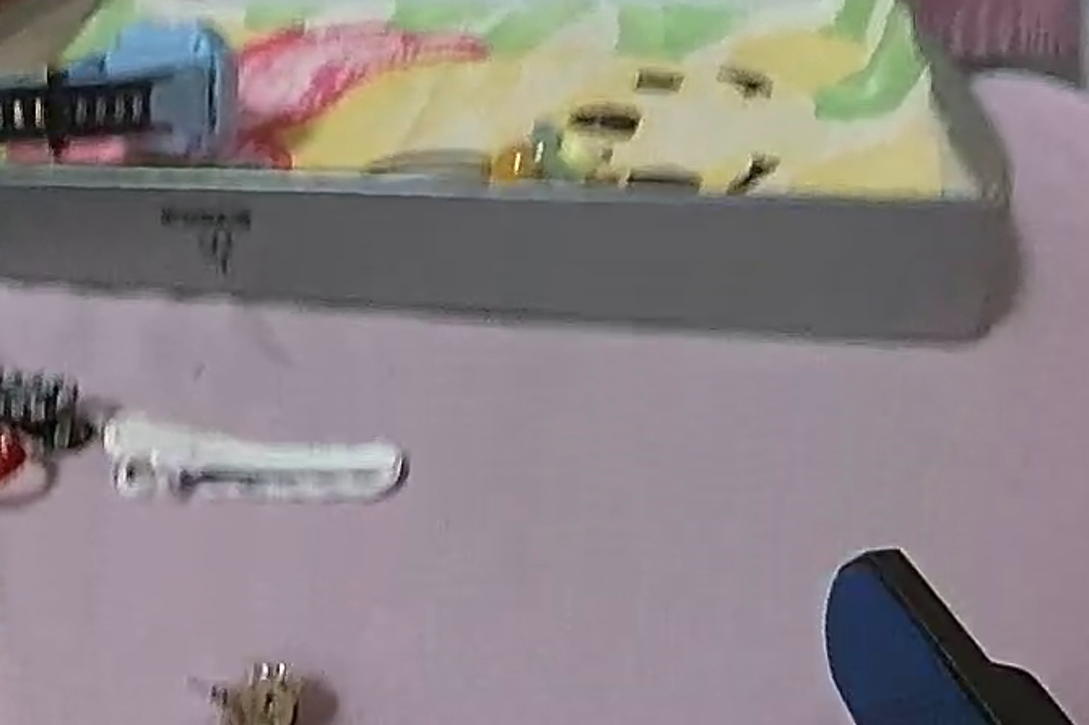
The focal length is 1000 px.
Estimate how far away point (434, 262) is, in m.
0.219
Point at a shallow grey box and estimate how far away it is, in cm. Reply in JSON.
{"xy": [699, 260], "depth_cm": 20.4}
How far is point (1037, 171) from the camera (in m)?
0.260
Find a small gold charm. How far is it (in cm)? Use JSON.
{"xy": [257, 707], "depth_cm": 14.0}
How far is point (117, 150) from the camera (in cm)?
26.6
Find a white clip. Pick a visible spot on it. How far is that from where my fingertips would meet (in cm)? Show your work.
Where the fingertips would meet: at (418, 551), depth ≈ 12.9 cm
White clip: at (158, 459), depth ≈ 18.7 cm
Ahead = object depth - fingertip depth = 18.7 - 12.9 = 5.8 cm
Right of the fingertips ≈ -5.0 cm
Down from the fingertips ≈ -0.1 cm
Straight-line distance = sqrt(ahead^2 + right^2 + down^2) = sqrt(5.8^2 + (-5.0)^2 + (-0.1)^2) = 7.7 cm
